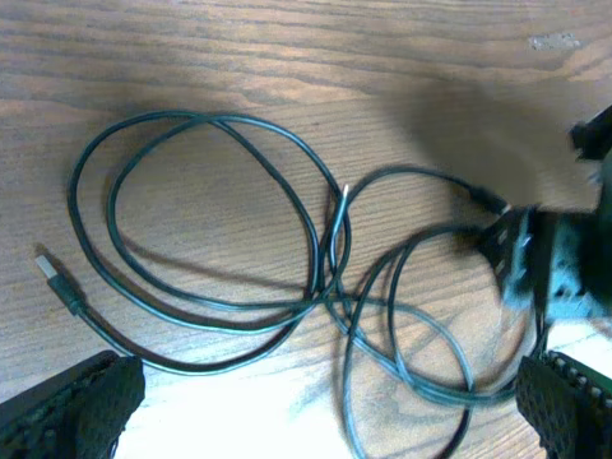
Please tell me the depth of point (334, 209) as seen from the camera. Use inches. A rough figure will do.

12 in

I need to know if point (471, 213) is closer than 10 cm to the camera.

No

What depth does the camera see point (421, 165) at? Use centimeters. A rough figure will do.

33 cm

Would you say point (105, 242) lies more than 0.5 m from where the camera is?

No

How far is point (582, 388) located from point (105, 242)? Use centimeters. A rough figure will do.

23 cm

